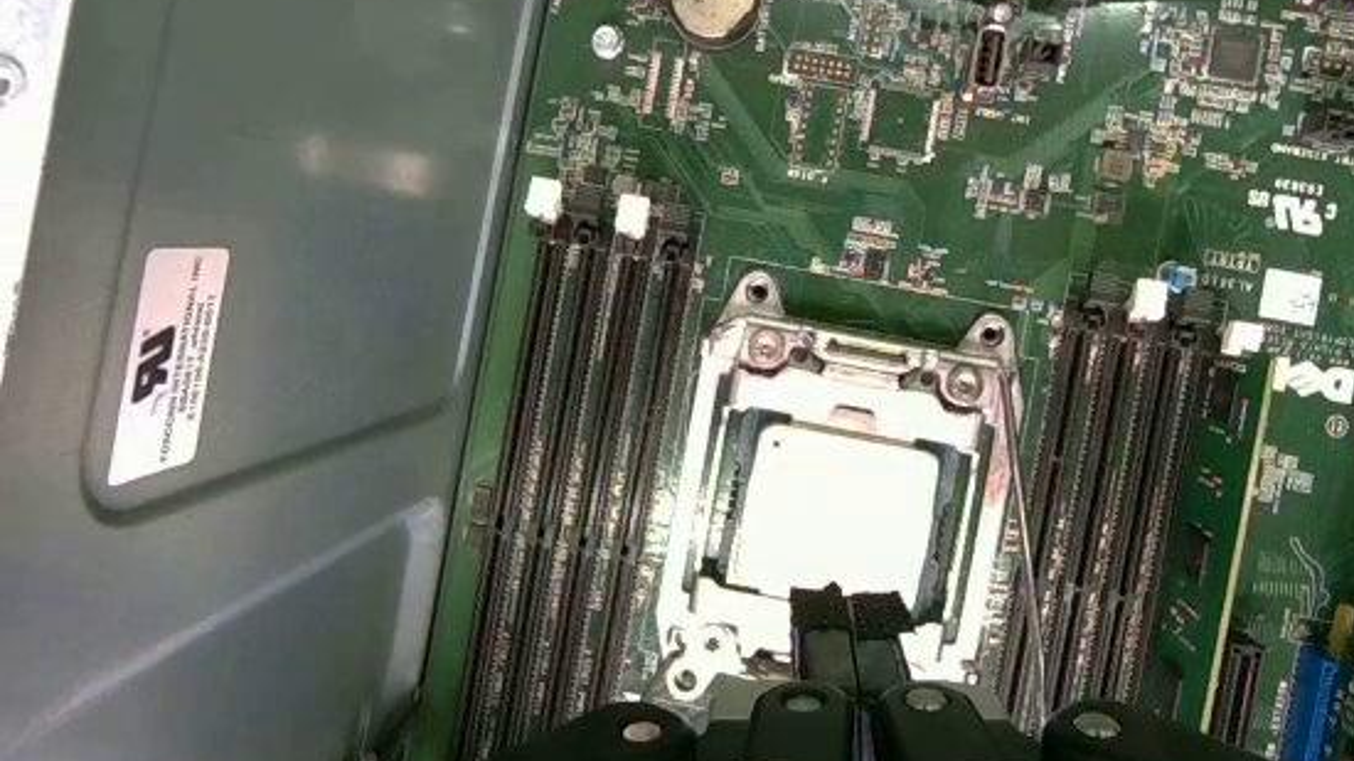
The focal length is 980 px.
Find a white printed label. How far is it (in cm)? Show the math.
Position in the image: (161, 397)
Endpoints: (151, 473), (188, 249)
Size in the image = sqrt((188 - 151)**2 + (473 - 249)**2) = 227 px
Real size ~ 3.0 cm
Distance from the camera = focal length * real size / size in the image = 980 * 3.0 / 227 = 13.0 cm
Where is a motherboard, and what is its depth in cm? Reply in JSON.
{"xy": [1091, 311], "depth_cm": 21.7}
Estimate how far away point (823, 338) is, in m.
0.225
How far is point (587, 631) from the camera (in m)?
0.231
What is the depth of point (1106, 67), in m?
0.228
